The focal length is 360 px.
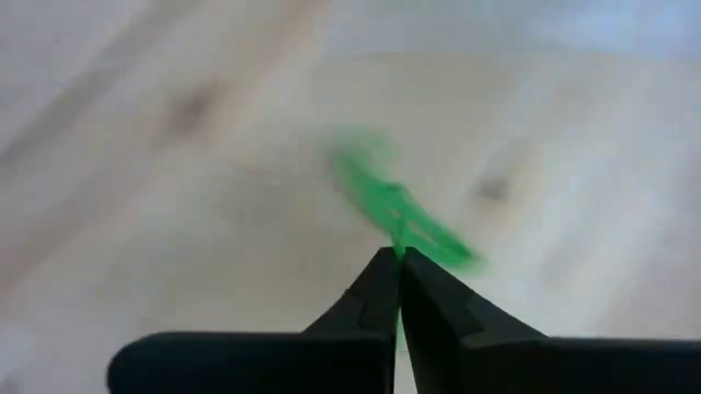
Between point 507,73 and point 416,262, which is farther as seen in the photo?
point 507,73

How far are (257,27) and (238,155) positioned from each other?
0.145ft

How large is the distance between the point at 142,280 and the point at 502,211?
13.4cm

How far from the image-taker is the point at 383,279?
79 millimetres

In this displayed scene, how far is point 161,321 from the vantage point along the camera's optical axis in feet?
0.378

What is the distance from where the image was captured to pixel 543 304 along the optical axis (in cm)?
15.2

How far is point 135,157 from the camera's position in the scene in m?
0.112

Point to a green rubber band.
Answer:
[400,208]

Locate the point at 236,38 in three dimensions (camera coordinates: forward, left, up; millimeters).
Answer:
(118, 39, 54)

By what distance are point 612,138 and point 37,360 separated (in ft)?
0.762

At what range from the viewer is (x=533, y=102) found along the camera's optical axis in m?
0.148

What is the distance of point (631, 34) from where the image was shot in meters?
0.160

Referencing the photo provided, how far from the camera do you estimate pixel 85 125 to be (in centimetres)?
10.8

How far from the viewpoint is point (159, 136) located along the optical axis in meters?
0.113

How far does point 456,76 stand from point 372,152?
1.81 inches

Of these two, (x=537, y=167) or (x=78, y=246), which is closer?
(x=78, y=246)

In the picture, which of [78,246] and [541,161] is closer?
[78,246]

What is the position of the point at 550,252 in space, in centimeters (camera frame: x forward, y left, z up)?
(15.2, -8.5, -2.2)
